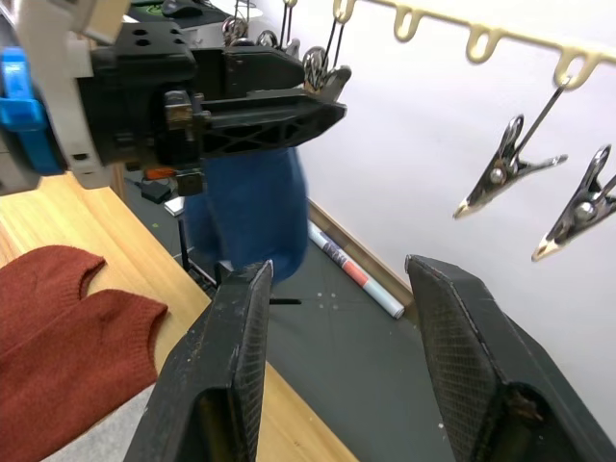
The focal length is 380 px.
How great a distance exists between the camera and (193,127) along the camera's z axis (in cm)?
15.4

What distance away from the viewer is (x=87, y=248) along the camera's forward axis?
0.351m

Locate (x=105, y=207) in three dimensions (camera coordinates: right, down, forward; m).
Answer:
(-0.215, -0.022, 0.395)

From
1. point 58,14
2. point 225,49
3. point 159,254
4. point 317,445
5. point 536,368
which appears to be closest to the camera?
point 536,368

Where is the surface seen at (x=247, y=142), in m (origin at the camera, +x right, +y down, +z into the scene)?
(-0.028, -0.039, 0.171)

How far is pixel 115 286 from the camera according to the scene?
1.079 feet

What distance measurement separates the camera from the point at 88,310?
301mm

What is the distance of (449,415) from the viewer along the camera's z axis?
0.244ft

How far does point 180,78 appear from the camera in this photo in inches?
5.82

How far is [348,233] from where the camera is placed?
4.075ft

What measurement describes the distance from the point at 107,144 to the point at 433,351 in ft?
0.471

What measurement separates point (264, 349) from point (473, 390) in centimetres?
4.2

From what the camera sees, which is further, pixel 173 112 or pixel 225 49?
pixel 225 49

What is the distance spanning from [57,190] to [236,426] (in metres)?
0.433

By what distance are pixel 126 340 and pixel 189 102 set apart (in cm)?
21.9

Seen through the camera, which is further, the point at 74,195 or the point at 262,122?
the point at 74,195

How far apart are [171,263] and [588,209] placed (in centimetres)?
32.7

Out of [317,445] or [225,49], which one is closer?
[225,49]

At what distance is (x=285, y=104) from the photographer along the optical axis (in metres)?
0.175

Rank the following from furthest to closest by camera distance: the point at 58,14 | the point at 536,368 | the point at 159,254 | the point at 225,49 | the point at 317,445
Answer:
the point at 159,254
the point at 317,445
the point at 225,49
the point at 58,14
the point at 536,368

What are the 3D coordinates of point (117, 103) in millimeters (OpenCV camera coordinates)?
(-74, -48, 144)

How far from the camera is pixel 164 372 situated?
0.210 ft

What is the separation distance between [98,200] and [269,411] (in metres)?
0.284
